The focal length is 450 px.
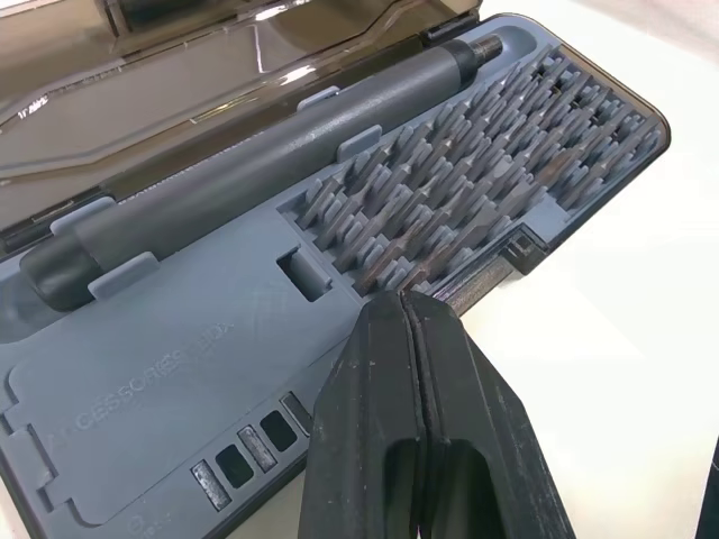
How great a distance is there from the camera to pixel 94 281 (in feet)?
0.360

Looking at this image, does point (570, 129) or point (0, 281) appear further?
point (570, 129)

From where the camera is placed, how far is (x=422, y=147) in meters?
0.147

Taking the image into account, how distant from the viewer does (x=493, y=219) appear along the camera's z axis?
0.448 feet

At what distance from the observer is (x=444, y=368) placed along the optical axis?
68mm

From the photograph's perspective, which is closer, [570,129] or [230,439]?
[230,439]

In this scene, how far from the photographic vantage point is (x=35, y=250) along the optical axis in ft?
0.363

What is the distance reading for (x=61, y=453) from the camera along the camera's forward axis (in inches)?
3.62

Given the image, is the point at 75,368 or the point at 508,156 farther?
the point at 508,156

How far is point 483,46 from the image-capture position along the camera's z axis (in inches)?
6.65

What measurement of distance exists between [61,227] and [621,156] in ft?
0.562

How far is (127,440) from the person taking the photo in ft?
0.307

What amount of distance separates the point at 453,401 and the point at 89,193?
0.120 metres

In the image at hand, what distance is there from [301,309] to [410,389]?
0.179 feet

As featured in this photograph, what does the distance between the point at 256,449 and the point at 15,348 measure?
0.065 meters

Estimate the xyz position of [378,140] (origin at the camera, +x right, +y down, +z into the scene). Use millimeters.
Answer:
(6, -45, 152)

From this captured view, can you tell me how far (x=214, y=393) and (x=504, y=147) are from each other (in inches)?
4.78

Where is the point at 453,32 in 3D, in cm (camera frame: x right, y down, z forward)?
(3.7, -9.5, 17.3)

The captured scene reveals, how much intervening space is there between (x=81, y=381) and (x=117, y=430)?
0.052 ft

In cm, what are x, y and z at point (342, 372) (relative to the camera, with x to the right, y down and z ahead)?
(-0.3, 1.6, 7.2)

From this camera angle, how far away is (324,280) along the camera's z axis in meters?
0.120
